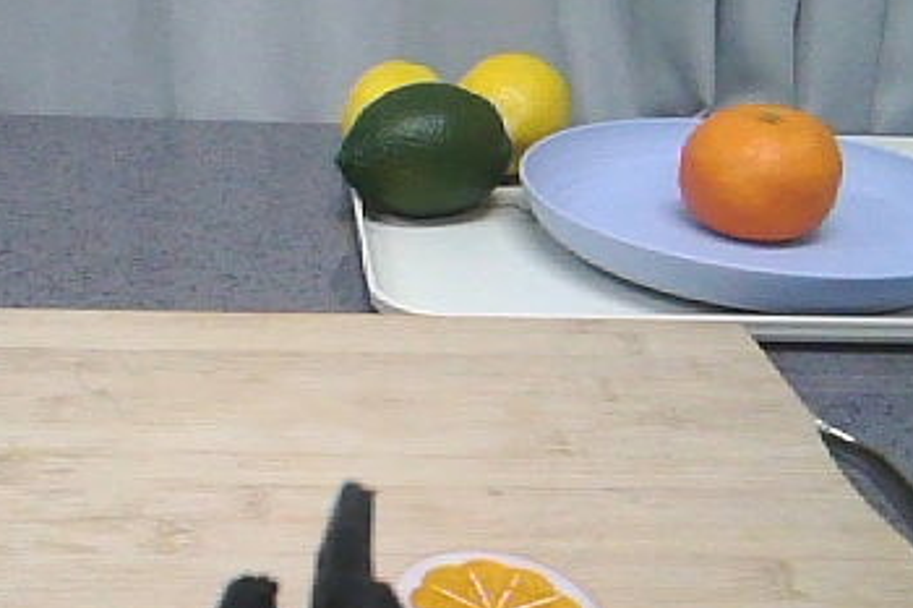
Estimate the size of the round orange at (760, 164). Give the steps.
Actual size ≈ 6.6 cm
Opposite edges: (760, 105), (760, 241)
Size in pixels = 241 - 105 = 136 px
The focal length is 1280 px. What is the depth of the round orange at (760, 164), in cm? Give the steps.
Depth = focal length × actual size / size in pixels = 1280 × 6.6 / 136 = 62.1 cm
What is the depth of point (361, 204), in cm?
64.3
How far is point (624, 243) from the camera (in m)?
0.558
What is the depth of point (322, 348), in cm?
49.3
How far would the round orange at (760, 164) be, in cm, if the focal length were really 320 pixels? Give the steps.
Depth = focal length × actual size / size in pixels = 320 × 6.6 / 136 = 15.5 cm
